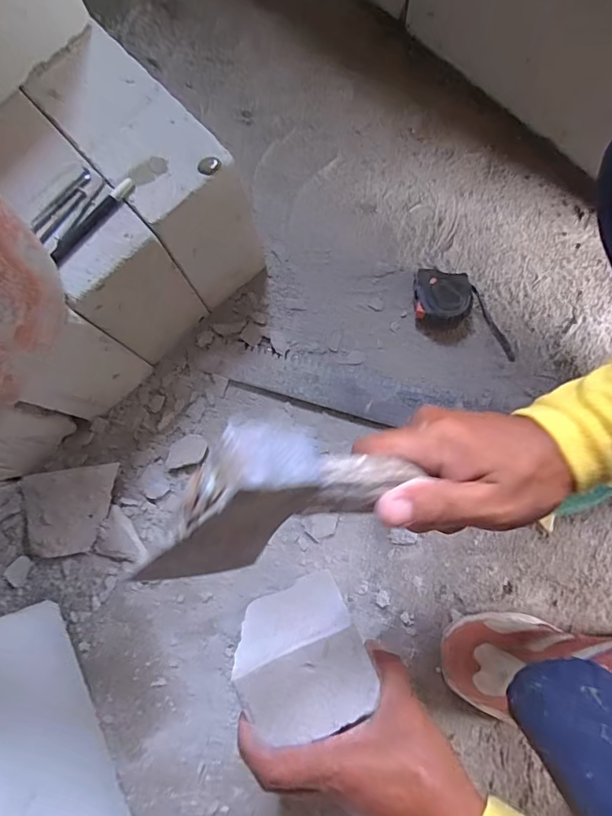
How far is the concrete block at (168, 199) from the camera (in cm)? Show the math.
Opposite edges: (66, 49), (255, 275)
True size ≈ 33.9 cm
Size in the image = sqrt((255 - 66)^2 + (275 - 49)^2) = 295 px
Focal length ≈ 460 px
Distance from the camera = focal length * true size / size in the image = 460 * 33.9 / 295 = 52.9 cm
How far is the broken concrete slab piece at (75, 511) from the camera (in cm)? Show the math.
Opposite edges: (19, 485), (114, 485)
True size ≈ 11.1 cm
Size in the image = 114 - 19 = 95 px
Distance from the camera = focal length * true size / size in the image = 460 * 11.1 / 95 = 53.7 cm
